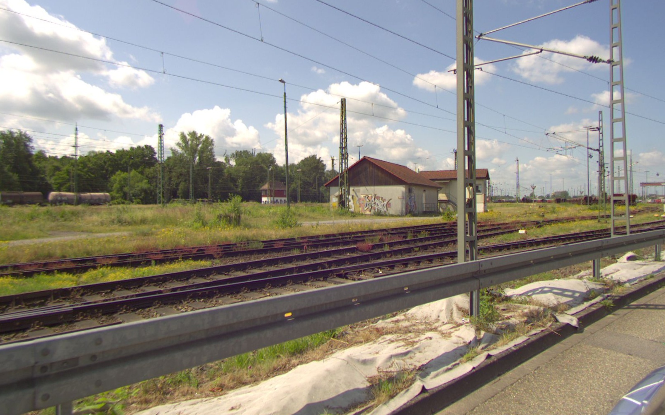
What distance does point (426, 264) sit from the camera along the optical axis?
1185 centimetres

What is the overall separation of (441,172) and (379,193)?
20788mm

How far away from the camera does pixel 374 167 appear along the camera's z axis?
46.3m

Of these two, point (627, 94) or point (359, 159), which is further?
point (359, 159)

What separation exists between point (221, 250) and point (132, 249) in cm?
310

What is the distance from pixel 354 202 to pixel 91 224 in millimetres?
28687

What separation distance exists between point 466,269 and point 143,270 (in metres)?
8.14

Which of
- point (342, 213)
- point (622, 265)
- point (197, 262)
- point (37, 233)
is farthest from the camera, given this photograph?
point (342, 213)

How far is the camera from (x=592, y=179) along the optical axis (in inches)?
2493

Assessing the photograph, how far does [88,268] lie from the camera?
10.4 m

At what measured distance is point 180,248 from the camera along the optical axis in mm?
14219

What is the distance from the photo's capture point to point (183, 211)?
28.6 metres

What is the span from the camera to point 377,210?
1810 inches

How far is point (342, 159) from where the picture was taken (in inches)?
1766

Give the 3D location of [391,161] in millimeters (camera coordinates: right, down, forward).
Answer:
(7713, -5817, 54236)

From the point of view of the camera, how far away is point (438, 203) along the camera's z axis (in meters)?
57.7

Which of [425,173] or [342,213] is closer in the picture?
[342,213]

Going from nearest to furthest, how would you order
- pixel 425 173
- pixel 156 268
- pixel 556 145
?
pixel 156 268, pixel 556 145, pixel 425 173

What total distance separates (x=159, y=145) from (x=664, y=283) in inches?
2345

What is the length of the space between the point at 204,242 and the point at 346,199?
29029 millimetres

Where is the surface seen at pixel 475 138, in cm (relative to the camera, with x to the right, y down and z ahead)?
(208, -98, 614)

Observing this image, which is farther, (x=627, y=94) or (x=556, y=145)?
(x=556, y=145)

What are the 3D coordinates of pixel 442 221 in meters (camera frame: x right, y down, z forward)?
(8.76, 1.10, 33.76)
